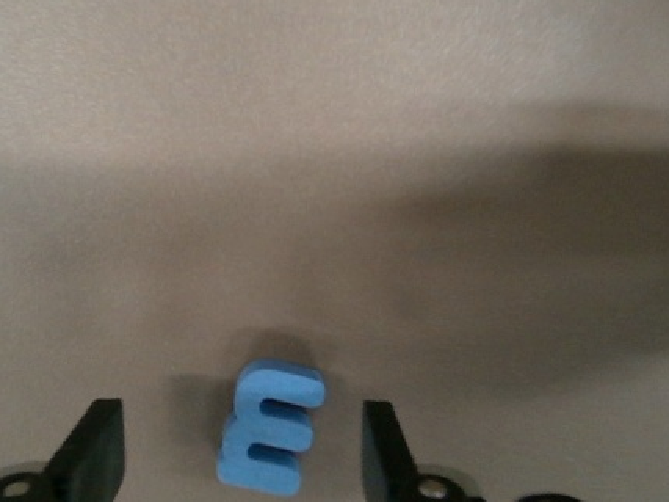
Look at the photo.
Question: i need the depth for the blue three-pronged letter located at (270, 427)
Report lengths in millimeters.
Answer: 167 millimeters

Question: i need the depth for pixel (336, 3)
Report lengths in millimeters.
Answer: 154 millimeters

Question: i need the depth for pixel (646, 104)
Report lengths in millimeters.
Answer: 170 millimeters

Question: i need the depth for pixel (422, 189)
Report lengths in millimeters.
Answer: 167 millimeters

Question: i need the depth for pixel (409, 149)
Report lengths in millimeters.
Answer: 165 millimeters

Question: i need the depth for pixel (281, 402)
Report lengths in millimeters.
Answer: 174 millimeters

